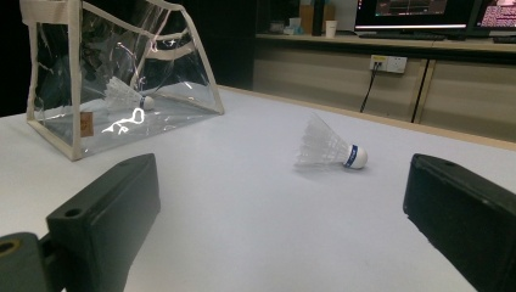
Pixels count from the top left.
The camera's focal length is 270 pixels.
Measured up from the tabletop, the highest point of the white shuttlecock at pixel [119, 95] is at 3 inches.
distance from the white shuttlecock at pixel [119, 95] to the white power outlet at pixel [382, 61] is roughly 53 inches
